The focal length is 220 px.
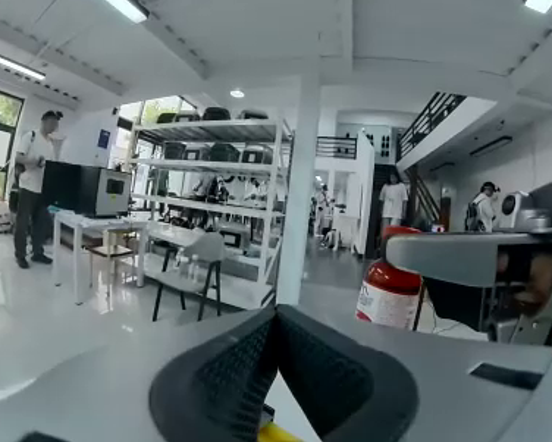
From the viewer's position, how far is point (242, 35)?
6.330 ft

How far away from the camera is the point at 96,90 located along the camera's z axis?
3.125 m

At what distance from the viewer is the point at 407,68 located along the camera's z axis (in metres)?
1.928

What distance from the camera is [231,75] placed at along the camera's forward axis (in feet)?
8.337

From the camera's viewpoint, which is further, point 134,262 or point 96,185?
point 134,262

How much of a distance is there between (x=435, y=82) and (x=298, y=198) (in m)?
2.090

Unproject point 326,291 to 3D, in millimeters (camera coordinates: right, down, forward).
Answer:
(565, 805, 2454)

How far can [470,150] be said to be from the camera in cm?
355.3

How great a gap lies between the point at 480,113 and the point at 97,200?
471.9 centimetres

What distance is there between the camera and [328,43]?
1894mm

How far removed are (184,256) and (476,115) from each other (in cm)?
410.0

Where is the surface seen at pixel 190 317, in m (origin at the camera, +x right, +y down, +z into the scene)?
(-0.789, 0.911, 1.945)

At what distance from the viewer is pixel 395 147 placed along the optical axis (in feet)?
14.774

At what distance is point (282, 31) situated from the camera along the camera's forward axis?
1.812m

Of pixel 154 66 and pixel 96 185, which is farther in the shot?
pixel 154 66

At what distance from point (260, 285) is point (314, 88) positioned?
2.152 metres

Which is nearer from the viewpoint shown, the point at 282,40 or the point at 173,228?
the point at 282,40
